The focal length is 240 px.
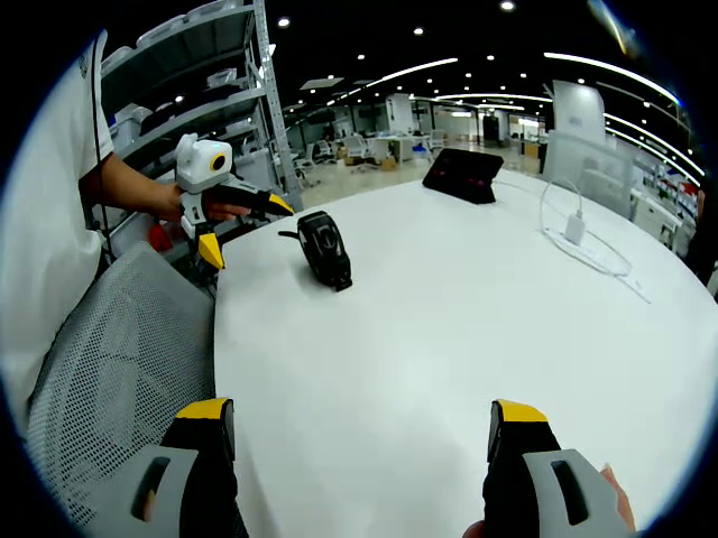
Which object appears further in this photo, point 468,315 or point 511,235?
point 511,235

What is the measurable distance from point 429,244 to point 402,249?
0.043 metres

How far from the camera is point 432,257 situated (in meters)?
0.317

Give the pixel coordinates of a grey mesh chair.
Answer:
[113,371]

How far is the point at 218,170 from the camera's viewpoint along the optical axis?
250 mm

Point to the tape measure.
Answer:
[323, 248]

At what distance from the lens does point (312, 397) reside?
0.593 ft

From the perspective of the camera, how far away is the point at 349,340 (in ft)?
0.740

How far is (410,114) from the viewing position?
4833 mm

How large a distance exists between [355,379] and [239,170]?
1.238m

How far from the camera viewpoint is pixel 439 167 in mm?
606

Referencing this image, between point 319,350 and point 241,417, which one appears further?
point 319,350

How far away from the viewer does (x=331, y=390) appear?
18.4cm

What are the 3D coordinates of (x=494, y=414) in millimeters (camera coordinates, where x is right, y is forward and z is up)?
(65, 92, -65)

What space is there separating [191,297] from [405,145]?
474.3 centimetres

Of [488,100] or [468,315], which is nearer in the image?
[468,315]

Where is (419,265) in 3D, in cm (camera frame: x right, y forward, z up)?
(7.4, 30.7, 2.5)

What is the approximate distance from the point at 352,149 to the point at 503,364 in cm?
530.3

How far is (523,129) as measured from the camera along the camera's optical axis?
3787mm
